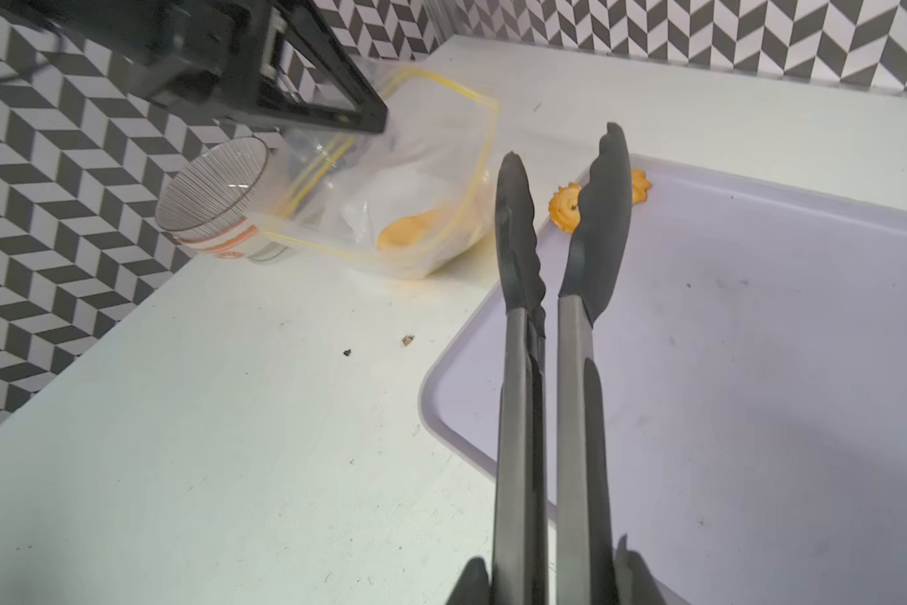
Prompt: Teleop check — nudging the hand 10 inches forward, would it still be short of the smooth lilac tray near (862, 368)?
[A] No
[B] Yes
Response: A

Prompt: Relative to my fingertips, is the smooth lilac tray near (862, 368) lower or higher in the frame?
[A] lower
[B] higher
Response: B

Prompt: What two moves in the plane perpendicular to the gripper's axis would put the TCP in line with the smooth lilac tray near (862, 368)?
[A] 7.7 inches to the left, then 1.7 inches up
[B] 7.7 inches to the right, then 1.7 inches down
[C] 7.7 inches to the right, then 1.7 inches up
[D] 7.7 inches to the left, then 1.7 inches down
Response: B

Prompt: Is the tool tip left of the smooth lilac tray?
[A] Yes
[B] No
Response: A

